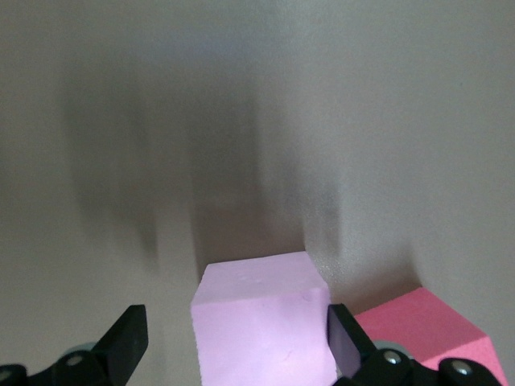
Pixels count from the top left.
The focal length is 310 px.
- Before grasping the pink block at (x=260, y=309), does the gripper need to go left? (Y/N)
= N
